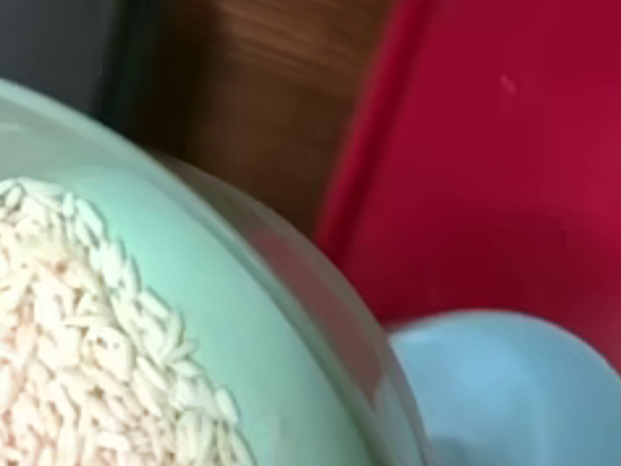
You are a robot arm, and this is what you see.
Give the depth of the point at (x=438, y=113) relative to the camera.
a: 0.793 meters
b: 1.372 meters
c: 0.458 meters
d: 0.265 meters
d

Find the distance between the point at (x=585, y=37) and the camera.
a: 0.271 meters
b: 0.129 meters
a

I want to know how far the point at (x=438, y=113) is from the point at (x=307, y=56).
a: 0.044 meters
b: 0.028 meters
a

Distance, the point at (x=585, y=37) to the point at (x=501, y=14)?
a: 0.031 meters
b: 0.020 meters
a

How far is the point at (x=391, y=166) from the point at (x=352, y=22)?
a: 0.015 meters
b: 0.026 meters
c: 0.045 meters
c

